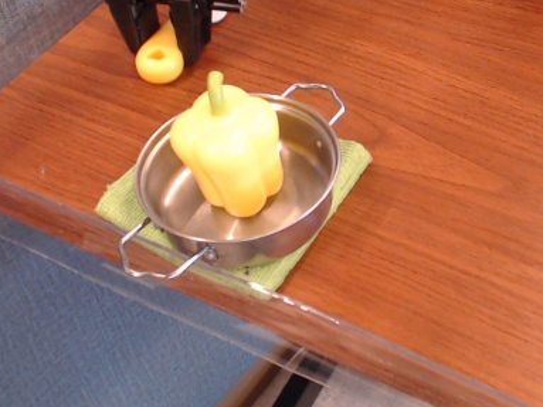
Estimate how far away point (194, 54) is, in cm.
51.2
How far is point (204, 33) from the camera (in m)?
0.529
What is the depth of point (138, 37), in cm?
51.5
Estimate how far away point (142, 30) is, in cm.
52.0
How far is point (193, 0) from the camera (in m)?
0.486
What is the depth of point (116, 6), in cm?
49.8
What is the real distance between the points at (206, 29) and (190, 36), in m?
0.025
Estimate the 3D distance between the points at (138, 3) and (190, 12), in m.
0.042
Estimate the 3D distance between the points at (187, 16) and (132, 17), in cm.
3.8
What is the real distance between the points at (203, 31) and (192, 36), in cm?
2.5
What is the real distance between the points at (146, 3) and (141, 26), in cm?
1.5
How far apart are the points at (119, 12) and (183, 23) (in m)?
0.039
